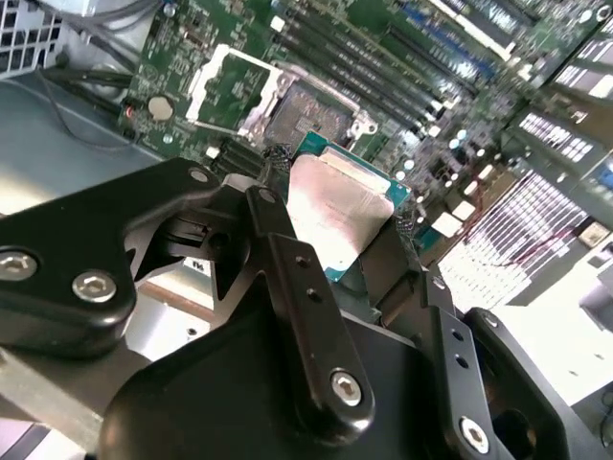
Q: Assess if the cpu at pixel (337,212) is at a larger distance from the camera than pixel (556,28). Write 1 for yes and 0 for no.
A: 0
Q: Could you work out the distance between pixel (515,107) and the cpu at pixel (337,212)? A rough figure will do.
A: The distance from pixel (515,107) to the cpu at pixel (337,212) is 250 millimeters.
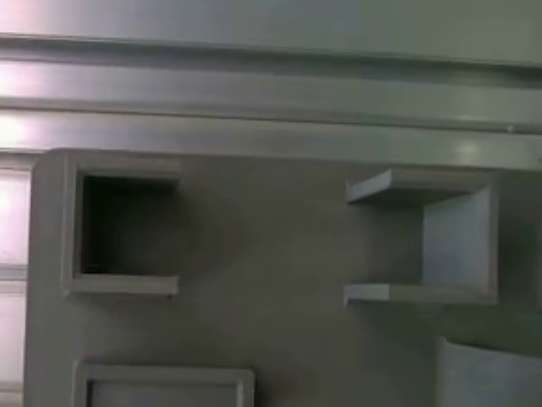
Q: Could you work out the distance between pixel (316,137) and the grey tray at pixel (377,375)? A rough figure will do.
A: The distance from pixel (316,137) to the grey tray at pixel (377,375) is 85 millimeters.
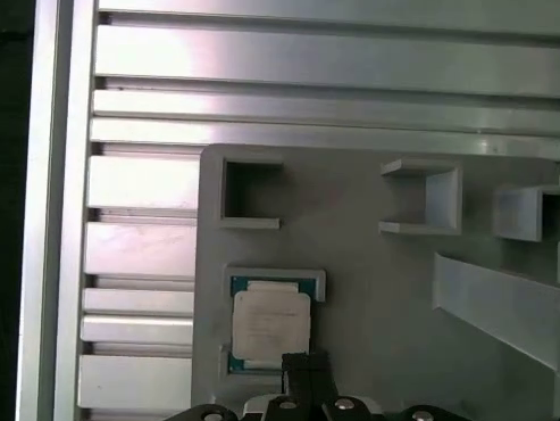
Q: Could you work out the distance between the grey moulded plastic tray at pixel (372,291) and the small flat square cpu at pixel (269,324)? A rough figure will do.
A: The distance from the grey moulded plastic tray at pixel (372,291) to the small flat square cpu at pixel (269,324) is 64 millimeters.
